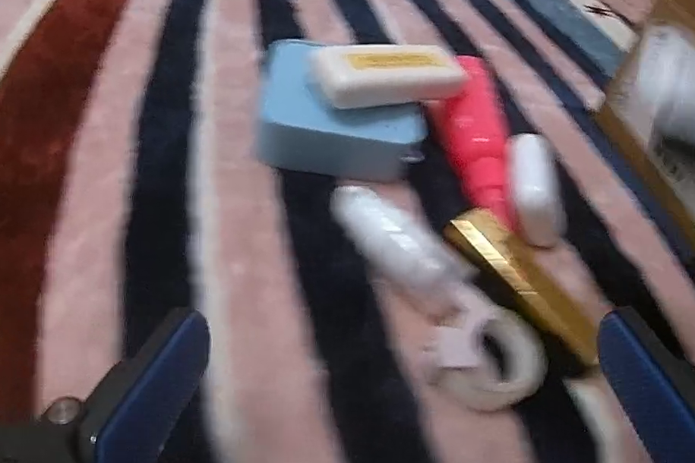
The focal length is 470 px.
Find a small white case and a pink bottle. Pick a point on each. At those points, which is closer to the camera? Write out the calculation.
Small white case: pixel (535, 190), depth: about 21.1 cm
Pink bottle: pixel (471, 133), depth: about 24.4 cm
Depths: 21.1 < 24.4
Answer: small white case
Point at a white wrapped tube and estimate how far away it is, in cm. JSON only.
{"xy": [391, 243], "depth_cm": 18.4}
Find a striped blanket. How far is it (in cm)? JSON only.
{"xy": [26, 133], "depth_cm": 18.5}
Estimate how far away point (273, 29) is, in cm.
30.9
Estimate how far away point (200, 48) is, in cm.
27.3
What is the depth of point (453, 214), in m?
0.23
